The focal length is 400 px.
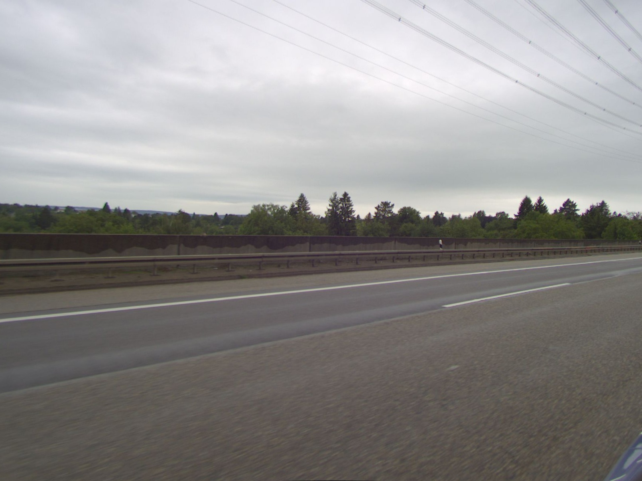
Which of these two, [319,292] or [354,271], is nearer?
[319,292]

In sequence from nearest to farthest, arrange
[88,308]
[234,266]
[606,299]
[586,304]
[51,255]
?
[88,308], [586,304], [606,299], [51,255], [234,266]

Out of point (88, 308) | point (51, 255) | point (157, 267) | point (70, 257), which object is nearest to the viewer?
point (88, 308)

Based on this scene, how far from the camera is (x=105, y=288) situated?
10.9 meters

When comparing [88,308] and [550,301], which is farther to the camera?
[550,301]

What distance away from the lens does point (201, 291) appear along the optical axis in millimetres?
10389

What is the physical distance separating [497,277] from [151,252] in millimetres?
12193

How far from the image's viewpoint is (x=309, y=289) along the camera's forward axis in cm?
1096

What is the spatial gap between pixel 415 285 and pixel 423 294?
71.6 inches

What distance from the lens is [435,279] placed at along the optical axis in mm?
13493

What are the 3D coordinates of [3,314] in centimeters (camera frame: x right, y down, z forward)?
(-569, 128, 735)

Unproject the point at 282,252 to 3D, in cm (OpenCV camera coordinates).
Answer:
(-152, 46, 1606)

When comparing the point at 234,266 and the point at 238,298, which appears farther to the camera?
the point at 234,266

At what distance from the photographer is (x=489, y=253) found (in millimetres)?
28447

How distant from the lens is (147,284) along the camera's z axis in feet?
40.0

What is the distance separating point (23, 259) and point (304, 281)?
7.69 metres

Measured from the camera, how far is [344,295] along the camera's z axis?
9.86 meters

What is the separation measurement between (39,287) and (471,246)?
78.9 ft

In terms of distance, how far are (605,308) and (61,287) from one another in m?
13.3

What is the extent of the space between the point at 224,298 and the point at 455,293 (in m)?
5.73

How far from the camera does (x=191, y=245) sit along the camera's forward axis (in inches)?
589

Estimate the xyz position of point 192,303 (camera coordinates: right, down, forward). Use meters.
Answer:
(-2.72, 1.29, 8.55)

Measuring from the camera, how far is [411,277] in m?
14.0
